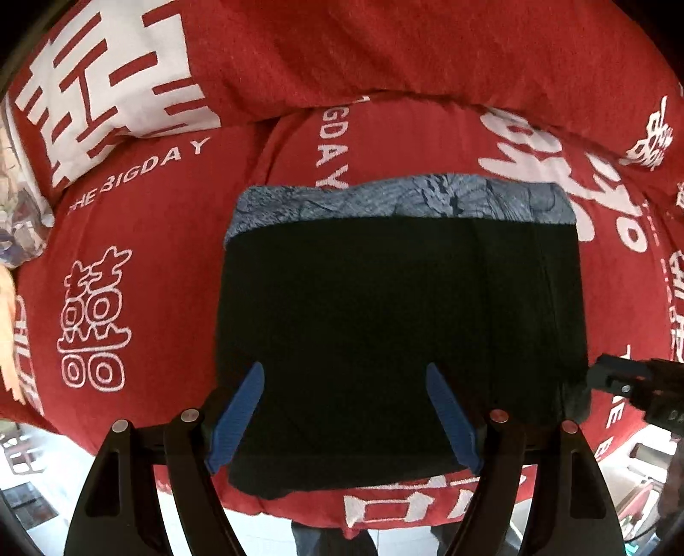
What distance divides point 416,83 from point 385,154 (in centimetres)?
11.5

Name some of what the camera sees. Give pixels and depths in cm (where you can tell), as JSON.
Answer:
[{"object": "pale floor", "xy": [265, 530]}, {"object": "red bedspread", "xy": [141, 240], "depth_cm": 23.6}, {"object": "black pants", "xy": [398, 325], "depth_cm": 13.7}]

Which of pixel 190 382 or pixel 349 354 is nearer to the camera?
pixel 349 354

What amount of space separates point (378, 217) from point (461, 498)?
270mm

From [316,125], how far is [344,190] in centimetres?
18.8

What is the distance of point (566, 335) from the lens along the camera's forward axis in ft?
0.428

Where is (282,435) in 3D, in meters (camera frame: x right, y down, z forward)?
(-0.033, 0.080, 0.129)

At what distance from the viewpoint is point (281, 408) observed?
132 mm

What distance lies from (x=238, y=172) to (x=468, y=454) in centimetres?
32.0

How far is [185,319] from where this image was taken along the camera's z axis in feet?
0.736

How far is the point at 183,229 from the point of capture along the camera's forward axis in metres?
0.243

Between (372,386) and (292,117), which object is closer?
(372,386)

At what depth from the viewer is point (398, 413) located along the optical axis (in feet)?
0.420

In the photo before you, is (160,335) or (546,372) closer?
(546,372)

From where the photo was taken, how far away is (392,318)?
137 millimetres

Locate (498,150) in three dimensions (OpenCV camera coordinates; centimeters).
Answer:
(18.8, -16.8, 24.4)

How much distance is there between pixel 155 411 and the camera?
20.4 cm

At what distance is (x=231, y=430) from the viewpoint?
75 mm
